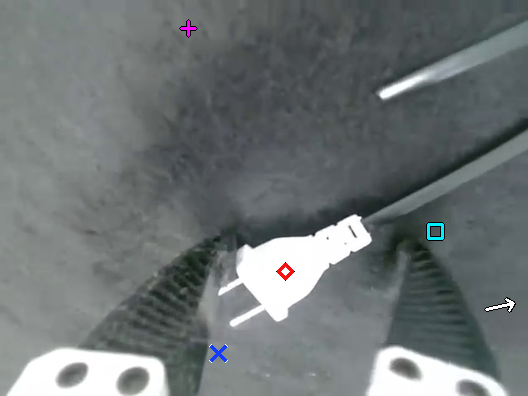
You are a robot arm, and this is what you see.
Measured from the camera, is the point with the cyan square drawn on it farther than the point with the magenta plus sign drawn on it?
yes

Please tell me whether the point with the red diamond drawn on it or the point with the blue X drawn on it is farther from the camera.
the point with the blue X drawn on it

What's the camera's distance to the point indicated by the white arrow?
approx. 13.1 cm

